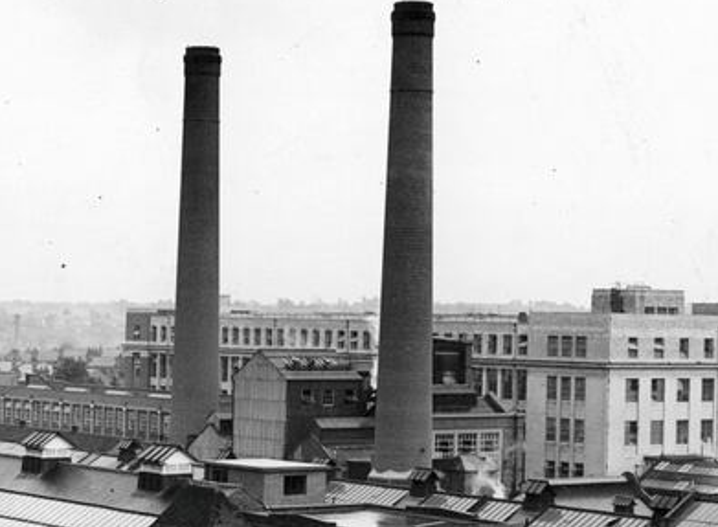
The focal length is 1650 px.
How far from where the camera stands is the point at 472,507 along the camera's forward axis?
182 feet

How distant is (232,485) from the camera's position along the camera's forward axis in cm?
5131

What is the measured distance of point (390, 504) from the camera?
5888 cm

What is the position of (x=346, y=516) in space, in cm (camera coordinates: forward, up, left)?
(4898, -756, 38)

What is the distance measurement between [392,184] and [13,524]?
22.1 m

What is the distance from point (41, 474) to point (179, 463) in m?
8.99

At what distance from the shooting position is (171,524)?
153ft

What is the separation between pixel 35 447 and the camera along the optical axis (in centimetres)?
6629

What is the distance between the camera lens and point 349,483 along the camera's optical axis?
61.9 m

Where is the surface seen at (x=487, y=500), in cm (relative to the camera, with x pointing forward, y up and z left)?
(5561, -801, -435)

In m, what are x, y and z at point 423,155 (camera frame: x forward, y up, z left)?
(71.12, 4.62, -2.74)

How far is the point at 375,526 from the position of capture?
4632cm

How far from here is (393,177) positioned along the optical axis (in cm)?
7110

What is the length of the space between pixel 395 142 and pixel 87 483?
819 inches

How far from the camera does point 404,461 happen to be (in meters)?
71.2

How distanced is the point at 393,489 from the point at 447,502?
4.06 meters

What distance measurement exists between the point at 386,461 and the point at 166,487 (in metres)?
17.2
